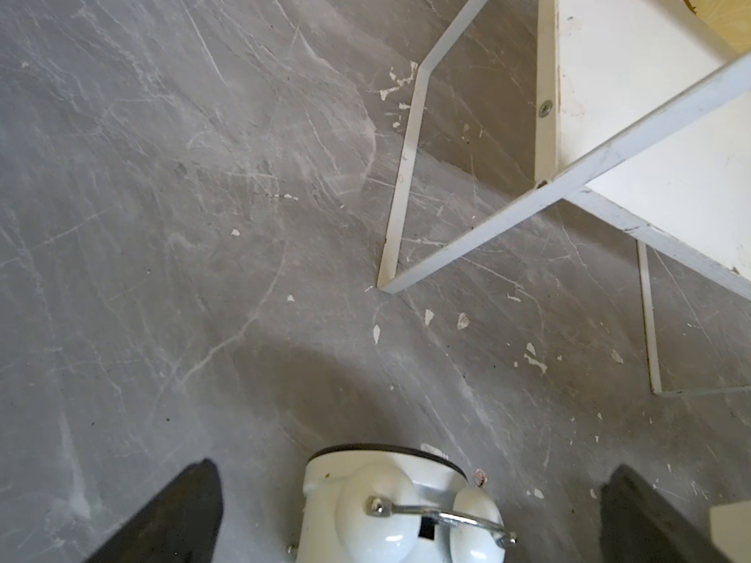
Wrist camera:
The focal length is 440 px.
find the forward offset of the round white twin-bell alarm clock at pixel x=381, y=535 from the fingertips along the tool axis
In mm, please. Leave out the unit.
36
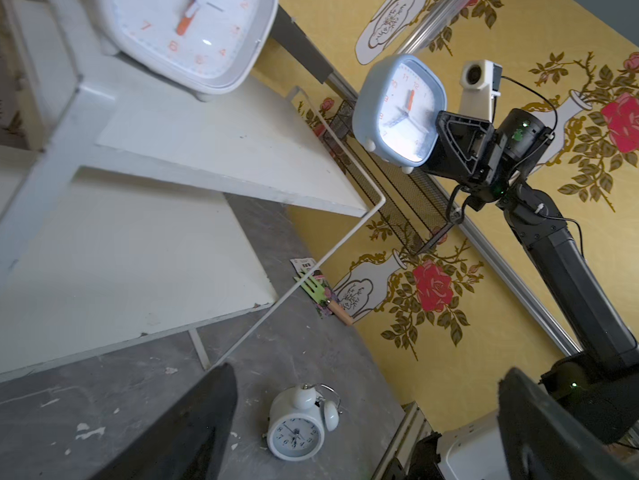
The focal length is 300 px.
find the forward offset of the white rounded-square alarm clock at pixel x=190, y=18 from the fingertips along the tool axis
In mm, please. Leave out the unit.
143
